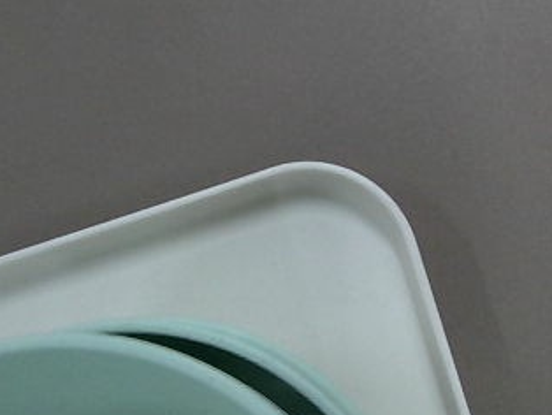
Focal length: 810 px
Question: Tell me how far into the scene pixel (419, 190) sits, measured from the camera. Measure in cm. Answer in JSON.
Answer: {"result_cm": 25.1}

Question: Where along the depth axis is pixel (431, 108), counting from the camera? Measure in cm. Answer in JSON.
Answer: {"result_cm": 25.3}

Question: Let me know the depth of pixel (174, 264). Measure in cm. Answer in JSON.
Answer: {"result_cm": 26.1}

Question: Where along the depth axis is pixel (169, 182), counting from the camera? Measure in cm. Answer in JSON.
Answer: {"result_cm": 26.6}

Question: Estimate the real-world distance between pixel (419, 190) and pixel (239, 0). Measure in cm. Answer in JSON.
Answer: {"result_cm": 8.5}

